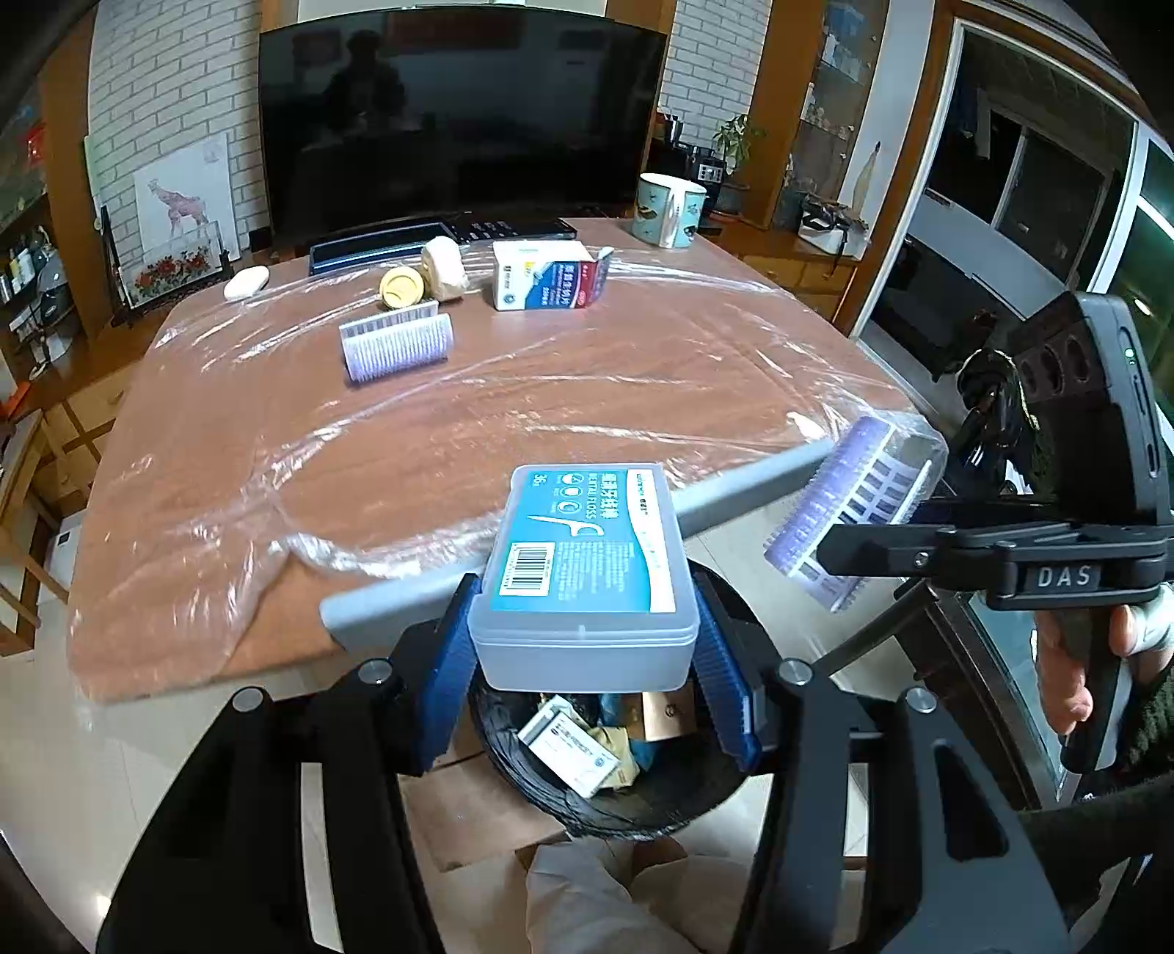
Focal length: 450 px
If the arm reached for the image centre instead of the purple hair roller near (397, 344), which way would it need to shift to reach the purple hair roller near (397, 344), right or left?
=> Left.
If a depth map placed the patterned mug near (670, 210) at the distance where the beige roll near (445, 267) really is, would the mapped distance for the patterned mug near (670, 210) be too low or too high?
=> Too low.
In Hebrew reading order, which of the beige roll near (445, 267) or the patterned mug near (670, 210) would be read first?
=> The patterned mug.
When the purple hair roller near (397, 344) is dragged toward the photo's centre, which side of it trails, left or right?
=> Left.
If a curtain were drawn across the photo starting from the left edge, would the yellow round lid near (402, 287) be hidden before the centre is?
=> Yes.
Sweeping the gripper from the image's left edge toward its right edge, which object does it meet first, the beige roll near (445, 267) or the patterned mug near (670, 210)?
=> The beige roll.
